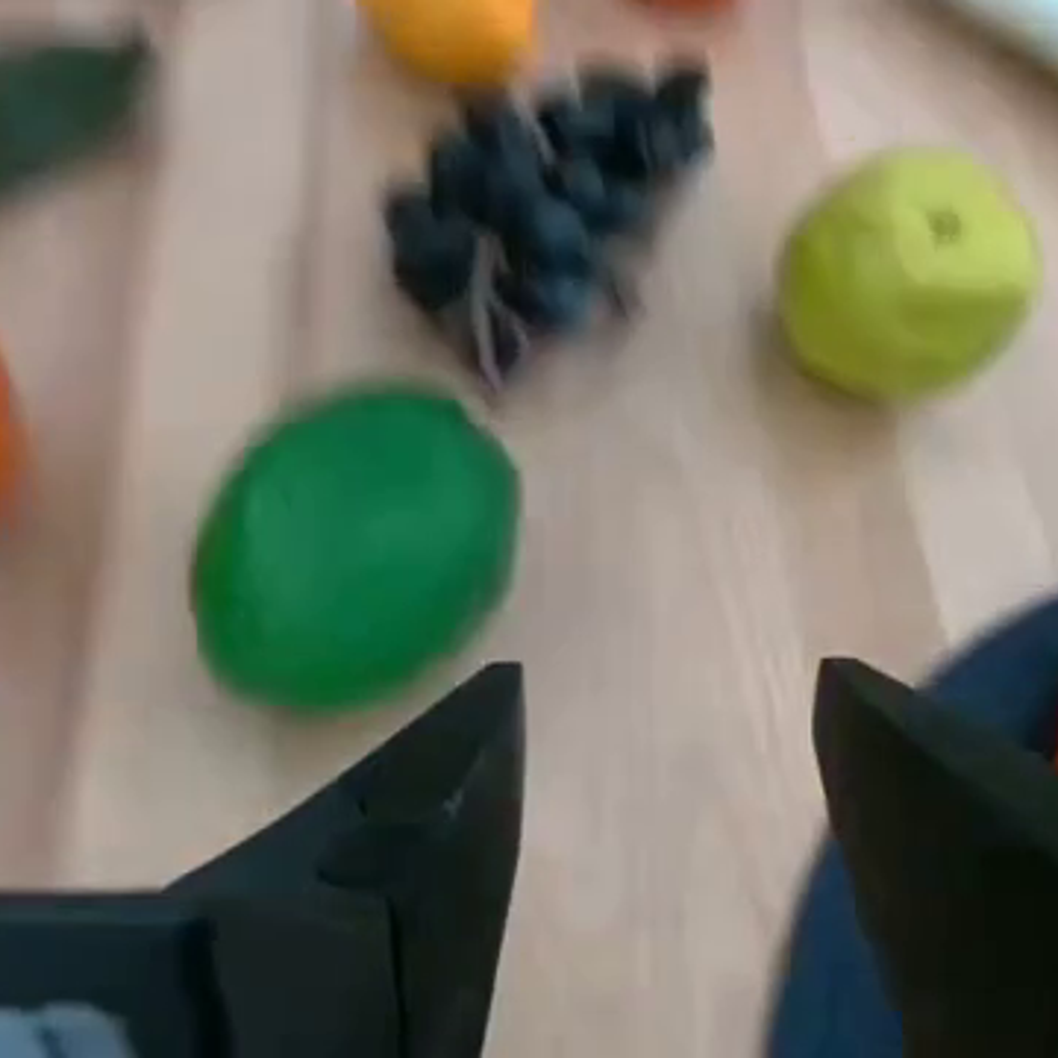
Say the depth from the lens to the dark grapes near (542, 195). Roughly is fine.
Somewhere near 0.26 m.
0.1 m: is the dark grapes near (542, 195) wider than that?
no
